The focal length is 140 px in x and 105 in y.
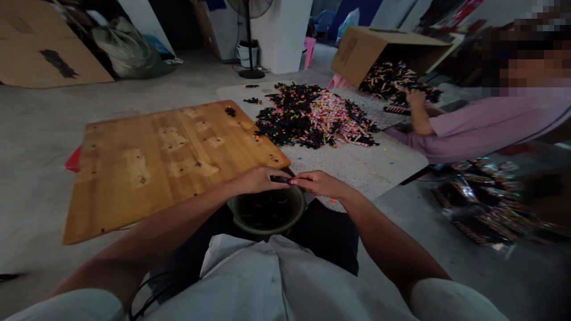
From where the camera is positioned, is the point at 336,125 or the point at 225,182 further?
the point at 336,125

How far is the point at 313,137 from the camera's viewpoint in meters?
0.66

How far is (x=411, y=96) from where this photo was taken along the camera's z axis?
77.4 centimetres

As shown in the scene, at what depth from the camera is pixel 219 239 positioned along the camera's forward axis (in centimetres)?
40.5

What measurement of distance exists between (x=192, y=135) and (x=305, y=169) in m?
0.53

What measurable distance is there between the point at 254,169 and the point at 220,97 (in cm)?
93.6

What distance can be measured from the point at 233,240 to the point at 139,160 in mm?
515

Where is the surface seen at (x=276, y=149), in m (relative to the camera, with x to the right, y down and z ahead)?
(-0.010, -0.073, 0.605)

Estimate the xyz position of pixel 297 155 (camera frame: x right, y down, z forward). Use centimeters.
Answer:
(7.9, -4.0, 60.3)

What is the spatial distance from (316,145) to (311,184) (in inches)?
14.73

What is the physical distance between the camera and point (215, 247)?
381 mm

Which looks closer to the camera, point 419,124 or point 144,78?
point 419,124

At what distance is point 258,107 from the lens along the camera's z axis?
833mm

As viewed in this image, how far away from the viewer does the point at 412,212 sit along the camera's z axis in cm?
110.8

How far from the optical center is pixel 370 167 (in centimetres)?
60.6

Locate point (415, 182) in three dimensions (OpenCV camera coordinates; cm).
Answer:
(121.3, 23.6, 125.1)

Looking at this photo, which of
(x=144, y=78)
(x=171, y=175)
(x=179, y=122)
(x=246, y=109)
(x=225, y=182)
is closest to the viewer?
(x=225, y=182)

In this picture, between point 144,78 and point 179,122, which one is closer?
point 179,122

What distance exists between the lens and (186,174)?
0.51 meters

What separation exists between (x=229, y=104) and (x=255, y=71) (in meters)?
1.78

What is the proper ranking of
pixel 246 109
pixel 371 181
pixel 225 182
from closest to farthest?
1. pixel 225 182
2. pixel 371 181
3. pixel 246 109

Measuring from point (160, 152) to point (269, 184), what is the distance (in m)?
0.52

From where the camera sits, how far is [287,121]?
66.6 centimetres
